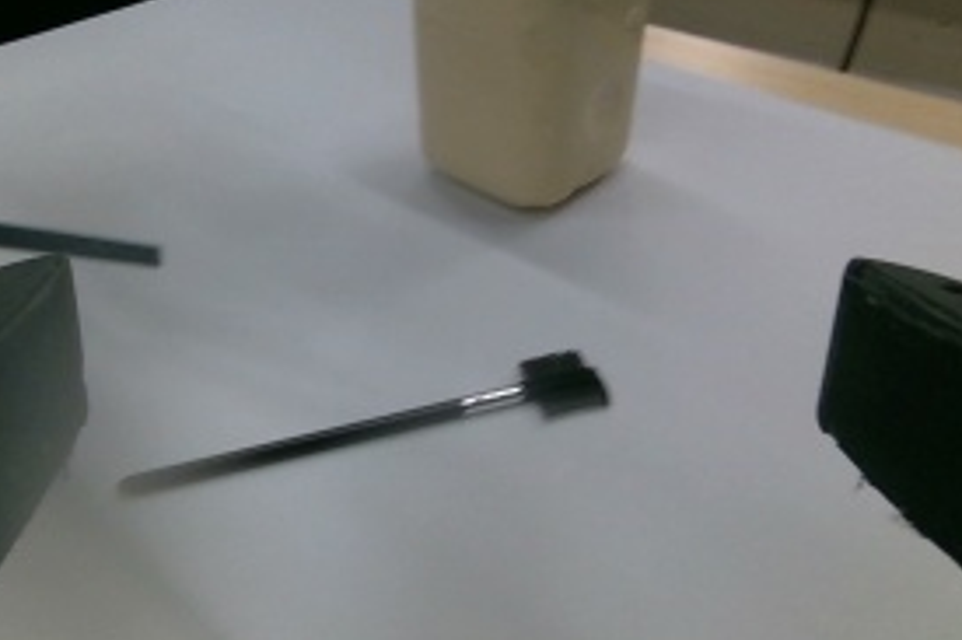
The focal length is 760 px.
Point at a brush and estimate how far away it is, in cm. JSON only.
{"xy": [376, 424], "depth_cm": 25.4}
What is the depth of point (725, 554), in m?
0.210
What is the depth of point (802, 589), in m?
0.200
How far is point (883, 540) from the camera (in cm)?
21.0
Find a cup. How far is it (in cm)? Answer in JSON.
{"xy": [533, 57], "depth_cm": 30.0}
